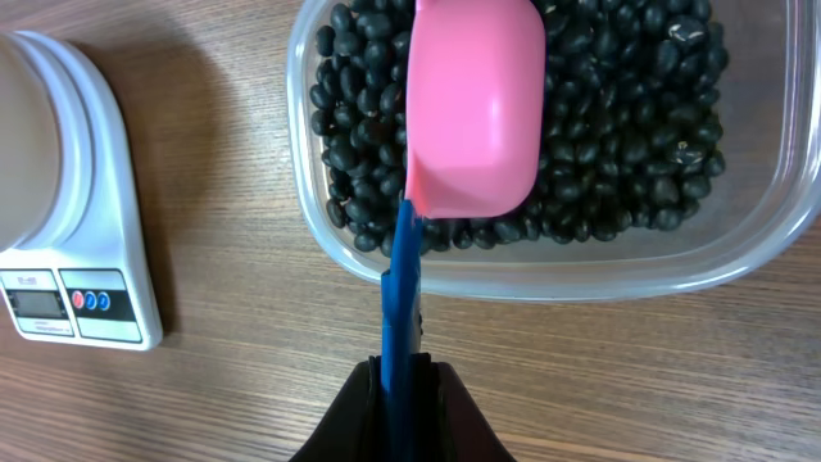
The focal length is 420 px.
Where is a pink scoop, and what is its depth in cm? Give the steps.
Location: (477, 40)
Opposite edges: (407, 108), (540, 109)
Apparent size = sqrt((540 - 407)^2 + (109 - 108)^2) = 133 px
Physical size ≈ 3.7 cm
Depth = focal length * physical size / apparent size = 420 * 3.7 / 133 = 11.7 cm
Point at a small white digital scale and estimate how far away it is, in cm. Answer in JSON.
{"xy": [75, 281], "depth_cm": 29.1}
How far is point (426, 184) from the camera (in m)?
0.119
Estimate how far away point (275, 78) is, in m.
0.236
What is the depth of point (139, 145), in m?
0.280
